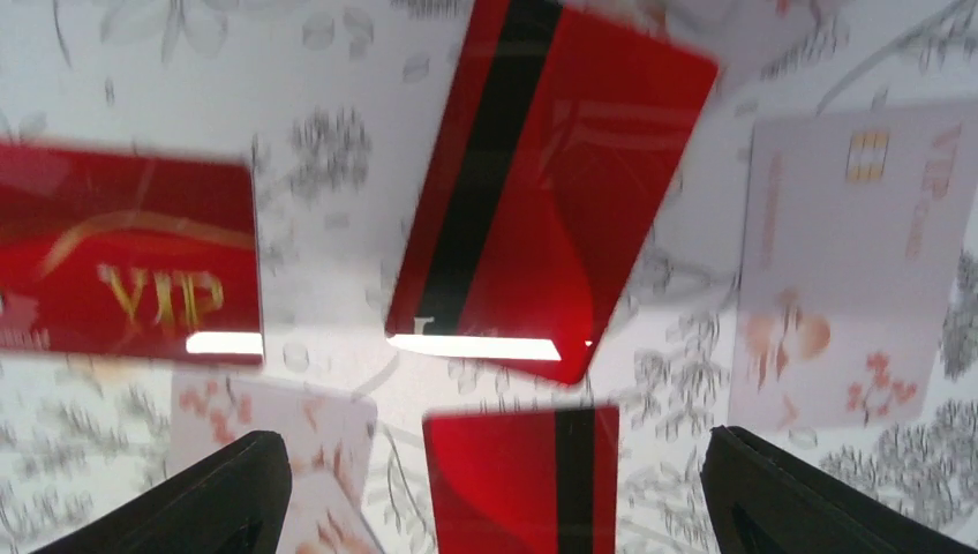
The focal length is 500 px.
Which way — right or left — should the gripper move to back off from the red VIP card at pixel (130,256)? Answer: right
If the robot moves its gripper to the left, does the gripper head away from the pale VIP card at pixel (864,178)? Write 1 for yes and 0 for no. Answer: 1
